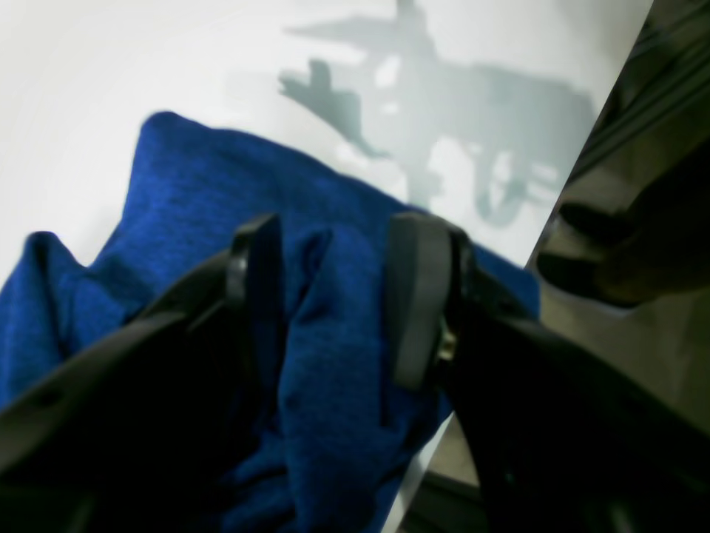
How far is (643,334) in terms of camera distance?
1094 millimetres

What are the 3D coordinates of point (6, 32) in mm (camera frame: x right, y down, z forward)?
(-178, -119, 200)

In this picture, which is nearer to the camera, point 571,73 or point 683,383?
point 571,73

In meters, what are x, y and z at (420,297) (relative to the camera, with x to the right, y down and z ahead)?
(0.014, 0.007, 0.086)

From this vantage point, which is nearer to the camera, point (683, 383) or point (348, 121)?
point (348, 121)

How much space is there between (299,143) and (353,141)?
3.1 centimetres

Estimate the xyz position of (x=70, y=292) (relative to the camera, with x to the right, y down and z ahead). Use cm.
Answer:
(-8.9, 0.8, 12.4)

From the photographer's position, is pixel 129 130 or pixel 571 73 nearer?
pixel 129 130

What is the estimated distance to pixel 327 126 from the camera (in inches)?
8.76

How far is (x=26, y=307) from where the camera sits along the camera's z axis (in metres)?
0.12

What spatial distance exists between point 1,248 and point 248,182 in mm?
111

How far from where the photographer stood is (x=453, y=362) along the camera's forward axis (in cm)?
8.8

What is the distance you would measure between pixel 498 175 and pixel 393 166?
65 mm

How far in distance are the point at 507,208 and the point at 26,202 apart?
240 mm

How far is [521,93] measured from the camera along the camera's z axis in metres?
0.26

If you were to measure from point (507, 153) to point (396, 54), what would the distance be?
0.09 metres

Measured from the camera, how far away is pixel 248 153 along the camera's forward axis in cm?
16.9

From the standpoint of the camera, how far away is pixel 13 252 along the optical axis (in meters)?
0.17

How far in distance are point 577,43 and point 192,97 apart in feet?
0.89

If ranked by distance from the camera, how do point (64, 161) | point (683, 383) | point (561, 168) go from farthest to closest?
point (683, 383)
point (561, 168)
point (64, 161)

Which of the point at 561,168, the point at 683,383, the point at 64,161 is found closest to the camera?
the point at 64,161

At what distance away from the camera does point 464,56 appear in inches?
10.40

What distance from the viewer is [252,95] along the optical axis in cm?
21.8
